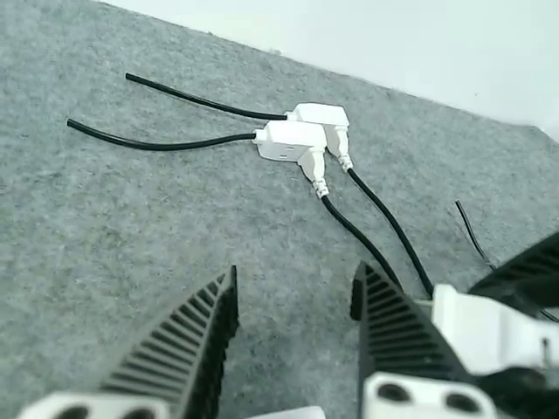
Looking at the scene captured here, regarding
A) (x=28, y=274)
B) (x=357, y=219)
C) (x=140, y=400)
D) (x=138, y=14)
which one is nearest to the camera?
(x=140, y=400)

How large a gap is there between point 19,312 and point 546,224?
0.471 meters

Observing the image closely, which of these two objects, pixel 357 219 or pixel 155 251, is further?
pixel 357 219

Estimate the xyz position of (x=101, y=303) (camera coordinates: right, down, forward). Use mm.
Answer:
(-83, 43, 186)

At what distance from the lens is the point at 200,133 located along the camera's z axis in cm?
29.5

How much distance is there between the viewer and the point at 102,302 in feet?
0.611

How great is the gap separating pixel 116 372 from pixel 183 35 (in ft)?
1.186

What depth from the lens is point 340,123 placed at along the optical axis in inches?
13.56

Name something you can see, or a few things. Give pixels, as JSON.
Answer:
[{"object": "cords", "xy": [158, 146]}]

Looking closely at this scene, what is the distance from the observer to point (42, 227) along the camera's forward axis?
0.650 ft

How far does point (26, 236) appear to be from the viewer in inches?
7.56

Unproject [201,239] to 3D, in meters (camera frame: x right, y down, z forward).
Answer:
(-0.045, 0.017, 0.232)

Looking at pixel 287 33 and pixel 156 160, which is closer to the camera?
pixel 156 160

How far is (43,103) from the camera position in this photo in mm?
250

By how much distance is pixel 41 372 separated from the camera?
159 millimetres

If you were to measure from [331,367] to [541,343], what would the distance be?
5.53 inches

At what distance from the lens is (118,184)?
0.764 feet

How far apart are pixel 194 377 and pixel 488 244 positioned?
0.339m
